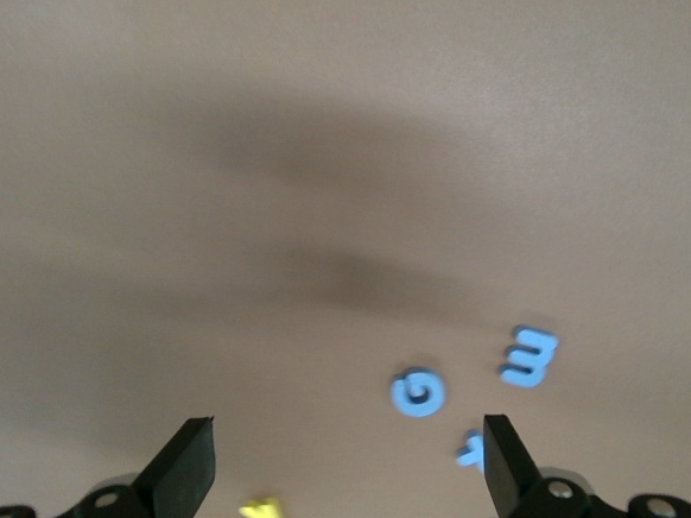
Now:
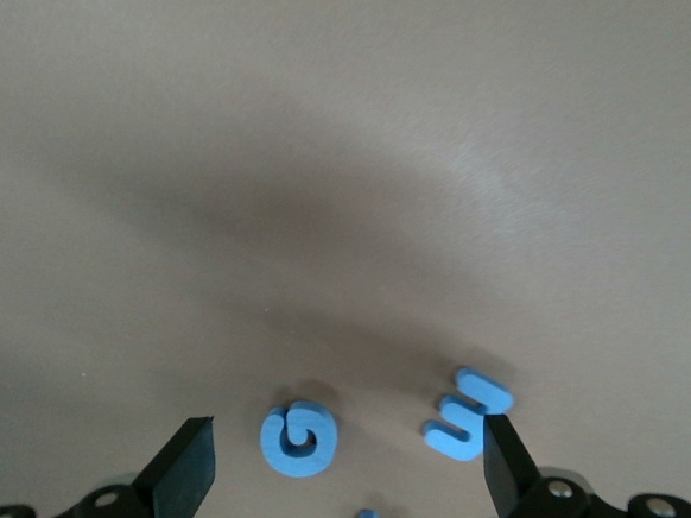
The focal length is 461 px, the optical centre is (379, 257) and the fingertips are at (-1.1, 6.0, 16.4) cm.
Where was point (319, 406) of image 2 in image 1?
[428, 369]
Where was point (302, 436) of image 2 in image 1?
[419, 390]
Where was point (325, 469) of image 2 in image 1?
[440, 408]
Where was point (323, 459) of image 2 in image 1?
[438, 402]
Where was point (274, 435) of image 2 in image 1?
[400, 393]
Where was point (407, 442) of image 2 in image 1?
[489, 380]
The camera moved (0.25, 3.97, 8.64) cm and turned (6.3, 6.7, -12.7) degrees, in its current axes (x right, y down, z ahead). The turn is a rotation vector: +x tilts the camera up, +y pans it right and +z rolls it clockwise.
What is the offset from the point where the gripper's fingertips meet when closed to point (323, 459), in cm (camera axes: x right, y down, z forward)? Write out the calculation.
In image 1: (438, 402)
Lens distortion: small, but there's too little parallax to triangulate reliably
Depth ≈ 19.1 cm
Right of the camera = (x − centre x) × depth ÷ focal length = (323 − 379) × 19.1 ÷ 461 = -2.3 cm
Down from the camera = (y − centre y) × depth ÷ focal length = (459 − 257) × 19.1 ÷ 461 = 8.4 cm
Offset = (right, down, depth) − fingertips = (-2.3, 8.4, 19.1) − (-1.1, 6.0, 16.4) = (-1.2, 2.4, 2.7) cm
Would the fingertips close on that exact spot? no
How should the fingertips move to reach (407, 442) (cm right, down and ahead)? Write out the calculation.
In image 1: (489, 380)
Lens distortion: small
Without the rotation = (489, 380) rotated by (-6.3, -6.7, 12.7) degrees = (401, 449)
Disparity in y = 449 − 442 = 7 px, too small to triangulate
Depth ≈ 19.8 cm
Right of the camera = (x − centre x) × depth ÷ focal length = (407 − 379) × 19.8 ÷ 461 = 1.2 cm
Down from the camera = (y − centre y) × depth ÷ focal length = (442 − 257) × 19.8 ÷ 461 = 7.9 cm
Offset = (right, down, depth) − fingertips = (1.2, 7.9, 19.8) − (-1.1, 6.0, 16.4) = (2.3, 1.9, 3.4) cm
Would the fingertips close on that exact spot? no
